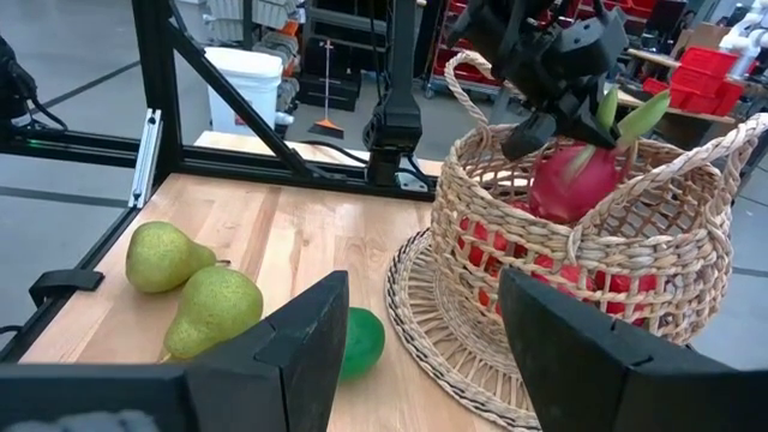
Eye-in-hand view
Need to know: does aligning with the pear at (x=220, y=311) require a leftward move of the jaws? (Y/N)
Y

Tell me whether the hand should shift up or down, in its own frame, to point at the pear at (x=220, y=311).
You'd move down.

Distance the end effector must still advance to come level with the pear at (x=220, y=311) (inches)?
About 8.2 in along the axis.

